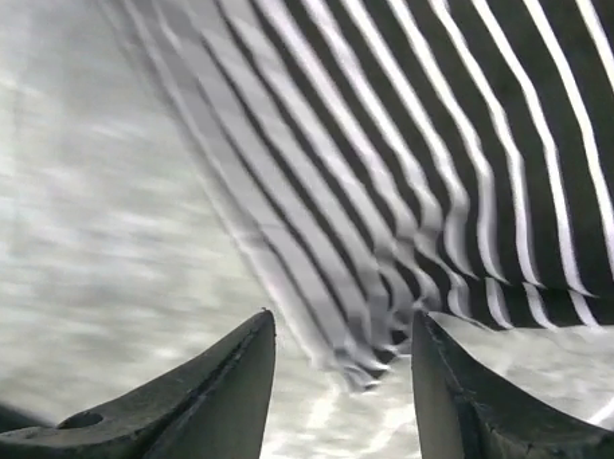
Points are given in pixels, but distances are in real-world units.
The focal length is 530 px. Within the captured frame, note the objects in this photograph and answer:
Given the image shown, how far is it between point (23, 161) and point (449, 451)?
0.824 ft

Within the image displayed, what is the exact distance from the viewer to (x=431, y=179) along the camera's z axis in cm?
17.1

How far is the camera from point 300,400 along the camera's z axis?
0.789 feet

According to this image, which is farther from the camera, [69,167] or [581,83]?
[69,167]

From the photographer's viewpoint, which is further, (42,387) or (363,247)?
(42,387)

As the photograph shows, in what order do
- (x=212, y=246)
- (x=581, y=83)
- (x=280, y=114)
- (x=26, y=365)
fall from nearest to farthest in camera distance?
(x=581, y=83), (x=280, y=114), (x=212, y=246), (x=26, y=365)

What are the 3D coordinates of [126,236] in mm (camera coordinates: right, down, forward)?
(-82, 4, 252)

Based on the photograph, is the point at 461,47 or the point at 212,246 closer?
the point at 461,47

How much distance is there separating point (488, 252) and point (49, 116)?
7.76 inches

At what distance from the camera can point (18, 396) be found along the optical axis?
0.360 meters

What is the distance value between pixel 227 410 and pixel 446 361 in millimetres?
43

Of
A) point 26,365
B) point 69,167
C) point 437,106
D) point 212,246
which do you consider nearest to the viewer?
point 437,106

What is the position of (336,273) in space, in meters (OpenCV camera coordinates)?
(0.012, 0.017, 0.203)

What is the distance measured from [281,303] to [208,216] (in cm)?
4.7

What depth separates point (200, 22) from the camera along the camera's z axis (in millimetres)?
193

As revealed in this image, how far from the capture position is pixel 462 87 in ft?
0.515

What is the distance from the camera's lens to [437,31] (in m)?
0.155

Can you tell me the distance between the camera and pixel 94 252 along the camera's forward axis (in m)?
0.267

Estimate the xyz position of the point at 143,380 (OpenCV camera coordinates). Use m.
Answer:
(-0.088, 0.082, 0.289)

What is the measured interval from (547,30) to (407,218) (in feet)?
0.233

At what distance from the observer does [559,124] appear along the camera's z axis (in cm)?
14.7

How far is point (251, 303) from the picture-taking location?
0.760ft

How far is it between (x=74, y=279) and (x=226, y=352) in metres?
0.199
